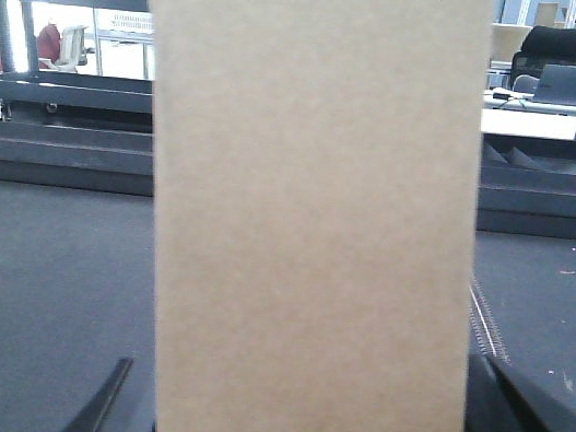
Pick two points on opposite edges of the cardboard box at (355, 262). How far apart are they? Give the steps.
Actual size ~ 5.0 cm
Edges: (155, 262), (472, 262)
Apparent size = 472 - 155 = 317 px
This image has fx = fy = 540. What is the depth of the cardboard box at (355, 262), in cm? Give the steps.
Depth = focal length * actual size / apparent size = 540 * 5.0 / 317 = 8.5 cm
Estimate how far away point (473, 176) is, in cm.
8.5
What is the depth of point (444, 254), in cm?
8.6
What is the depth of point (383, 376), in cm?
8.8
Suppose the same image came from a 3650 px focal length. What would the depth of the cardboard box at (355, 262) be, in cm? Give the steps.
Depth = focal length * actual size / apparent size = 3650 * 5.0 / 317 = 57.6 cm
